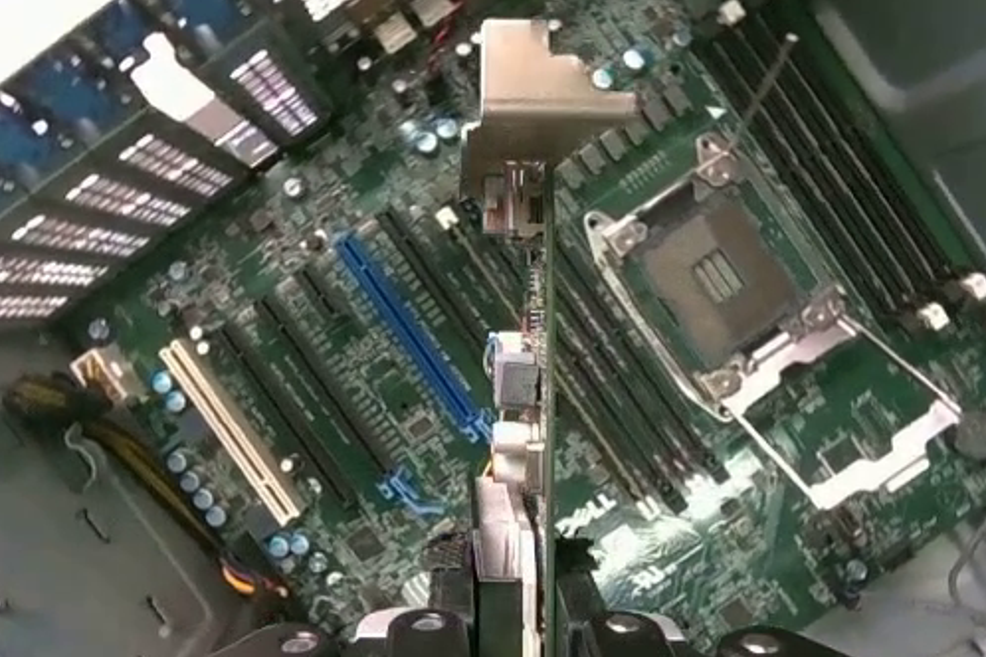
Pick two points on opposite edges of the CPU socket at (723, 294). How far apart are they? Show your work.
True size ~ 8.6 cm
Edges: (657, 197), (779, 376)
Apparent size = sqrt((779 - 657)**2 + (376 - 197)**2) = 217 px
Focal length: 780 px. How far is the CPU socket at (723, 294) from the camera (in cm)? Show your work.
Depth = focal length * true size / apparent size = 780 * 8.6 / 217 = 30.9 cm
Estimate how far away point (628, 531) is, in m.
0.323
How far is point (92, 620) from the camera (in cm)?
23.8
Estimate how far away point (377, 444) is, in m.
0.321
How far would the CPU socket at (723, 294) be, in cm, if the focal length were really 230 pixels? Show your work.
Depth = focal length * true size / apparent size = 230 * 8.6 / 217 = 9.1 cm
